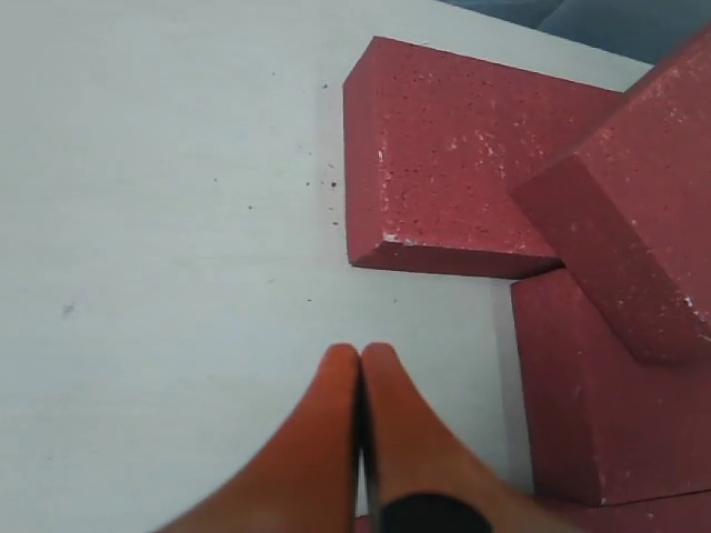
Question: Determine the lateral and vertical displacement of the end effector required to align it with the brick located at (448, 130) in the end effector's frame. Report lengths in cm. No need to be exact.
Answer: 5cm right, 2cm up

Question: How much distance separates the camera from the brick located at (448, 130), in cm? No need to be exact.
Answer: 29cm

